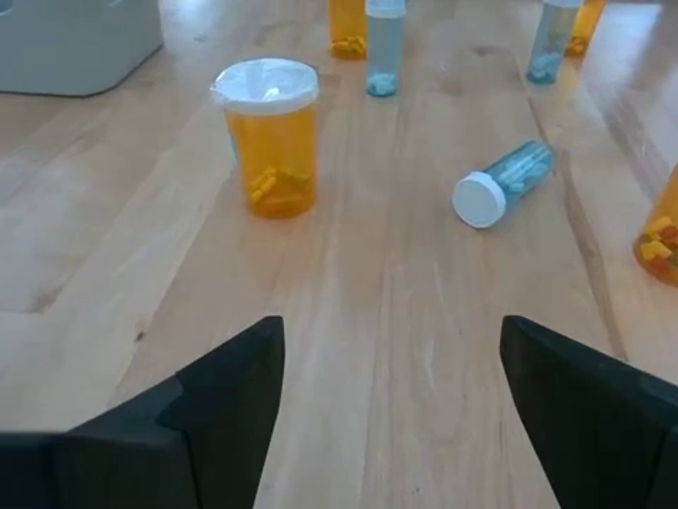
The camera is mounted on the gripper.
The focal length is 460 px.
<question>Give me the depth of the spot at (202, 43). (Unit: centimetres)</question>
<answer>Looks like 41.1 cm.</answer>
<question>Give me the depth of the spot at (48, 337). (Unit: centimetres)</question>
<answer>Looks like 18.7 cm.</answer>
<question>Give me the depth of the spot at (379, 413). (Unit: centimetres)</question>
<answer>Looks like 16.0 cm.</answer>
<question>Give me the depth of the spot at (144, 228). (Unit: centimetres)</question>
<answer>Looks like 23.4 cm.</answer>
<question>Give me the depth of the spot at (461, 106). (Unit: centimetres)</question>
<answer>Looks like 32.2 cm.</answer>
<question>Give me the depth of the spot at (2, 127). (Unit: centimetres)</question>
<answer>Looks like 30.7 cm.</answer>
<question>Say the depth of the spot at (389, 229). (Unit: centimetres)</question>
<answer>Around 23.0 cm.</answer>
